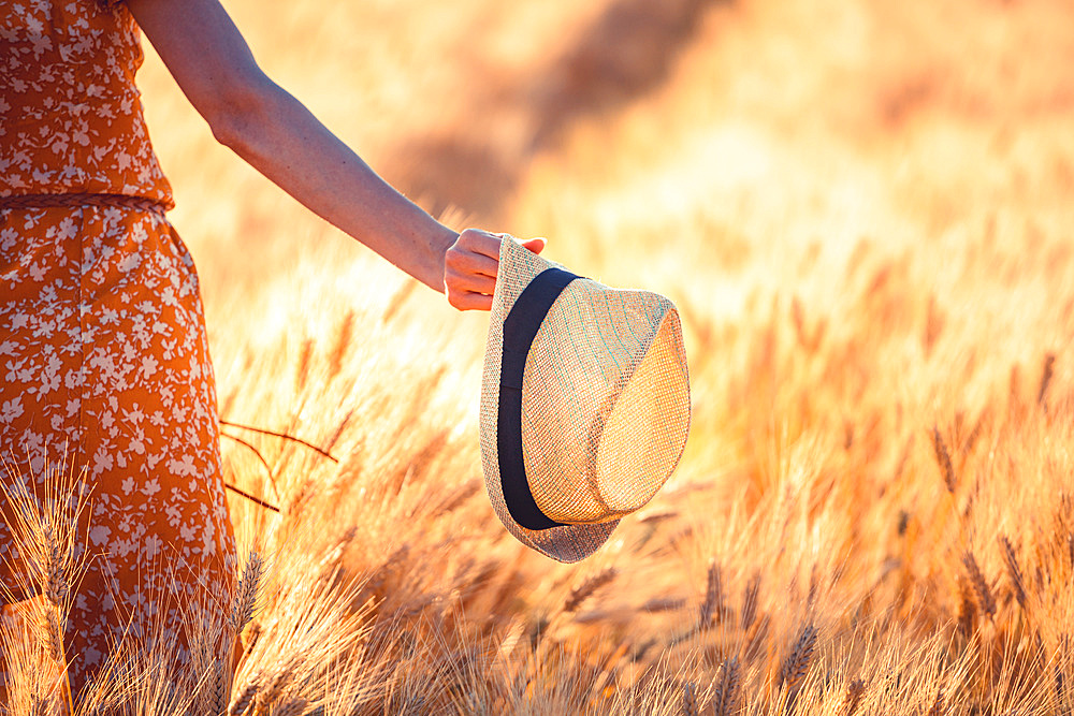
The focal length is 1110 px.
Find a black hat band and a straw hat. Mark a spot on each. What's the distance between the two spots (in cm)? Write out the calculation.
Black hat band: pixel (511, 393), depth ≈ 93.7 cm
Straw hat: pixel (578, 404), depth ≈ 93.1 cm
Difference across the image ≈ 5.7 cm
Depth difference = 93.7 - 93.1 = 0.6 cm
Distance = √(difference across the image² + depth difference²) = √(5.7² + 0.6²) = 5.7 cm
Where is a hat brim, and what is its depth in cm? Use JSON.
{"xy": [494, 346], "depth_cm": 94.1}
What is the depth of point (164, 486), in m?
1.007
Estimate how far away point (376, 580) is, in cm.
129.9
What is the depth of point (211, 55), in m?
0.986
